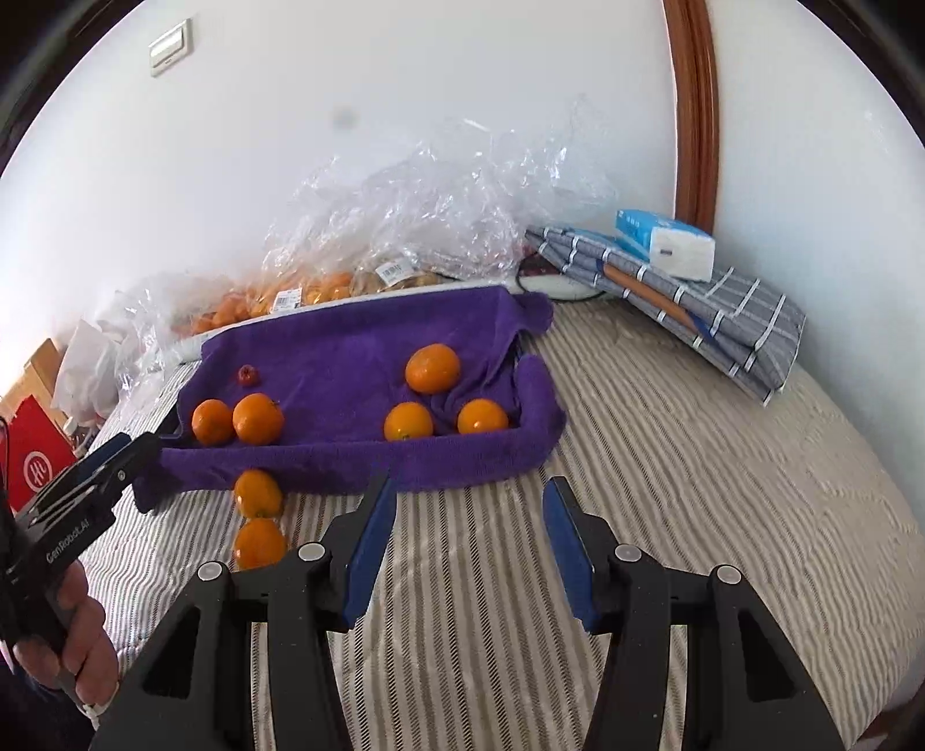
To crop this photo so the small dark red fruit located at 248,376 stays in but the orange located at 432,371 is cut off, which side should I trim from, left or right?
Right

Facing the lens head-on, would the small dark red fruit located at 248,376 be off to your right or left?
Right

